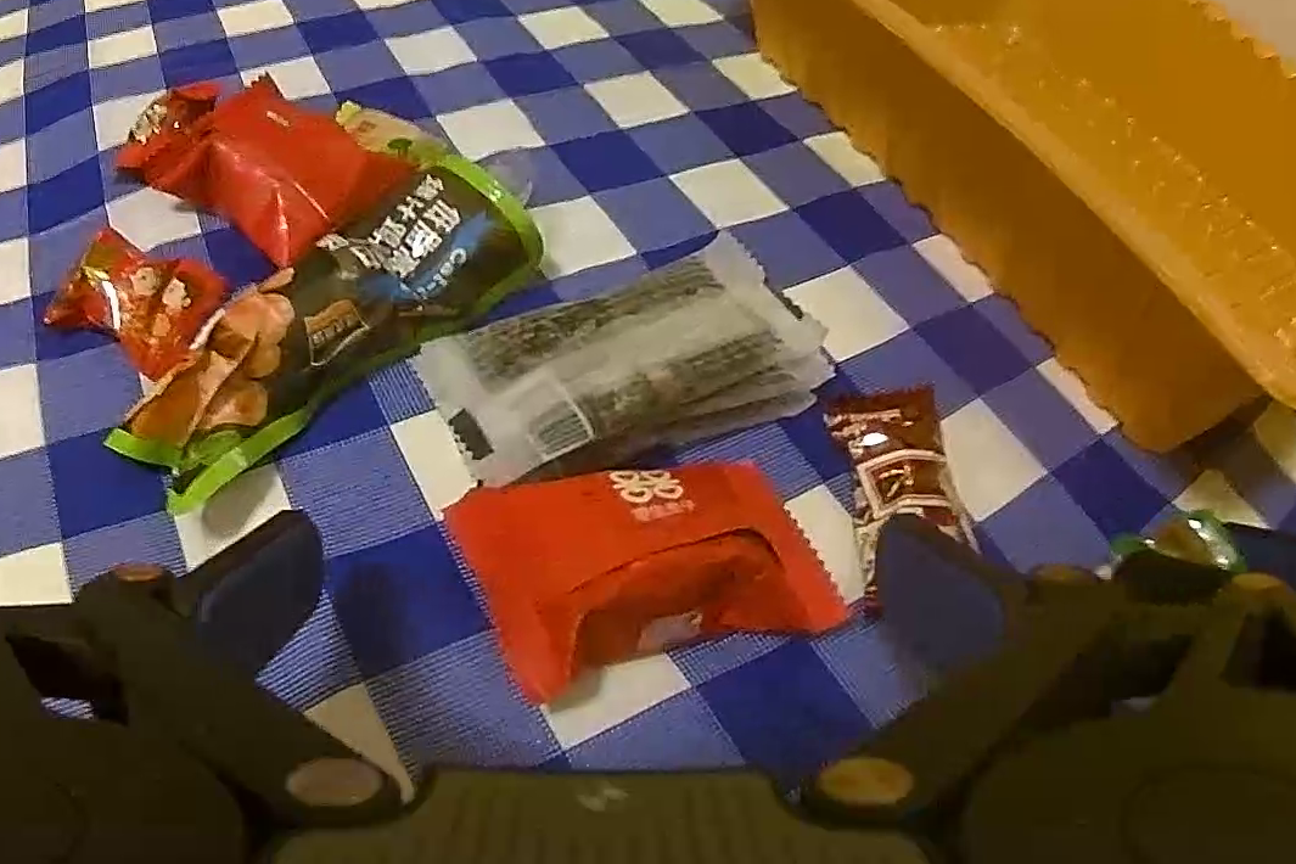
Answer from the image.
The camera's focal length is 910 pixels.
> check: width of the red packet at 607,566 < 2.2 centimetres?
no
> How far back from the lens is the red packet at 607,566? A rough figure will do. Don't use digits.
sixteen centimetres
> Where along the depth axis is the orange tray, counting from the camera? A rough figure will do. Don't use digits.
thirty centimetres
